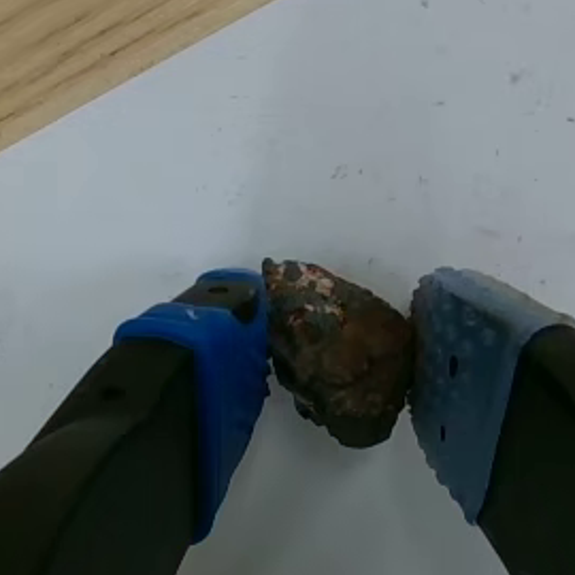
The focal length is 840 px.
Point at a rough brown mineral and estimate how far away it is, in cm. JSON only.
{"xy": [339, 341], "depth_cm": 13.1}
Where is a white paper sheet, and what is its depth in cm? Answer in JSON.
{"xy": [520, 94], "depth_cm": 11.6}
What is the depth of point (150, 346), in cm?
11.1
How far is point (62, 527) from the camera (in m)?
0.078
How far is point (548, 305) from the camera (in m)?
0.124
